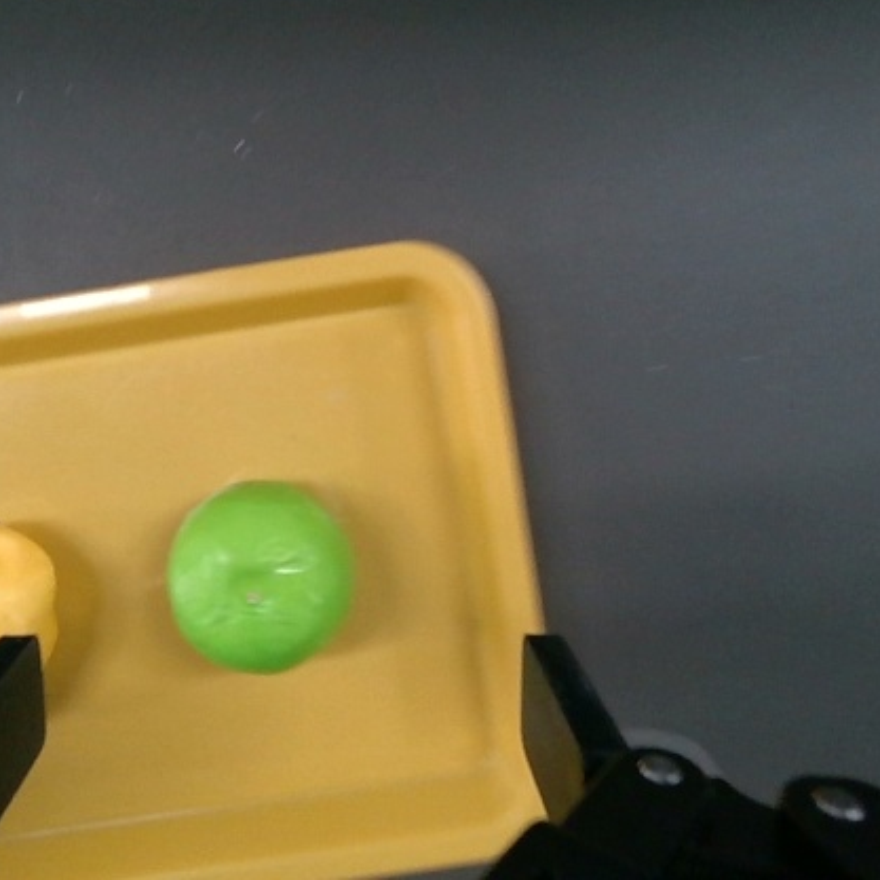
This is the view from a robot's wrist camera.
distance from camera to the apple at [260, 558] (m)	0.307
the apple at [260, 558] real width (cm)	7.2
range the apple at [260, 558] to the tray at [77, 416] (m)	0.119
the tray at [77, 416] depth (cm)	37.0
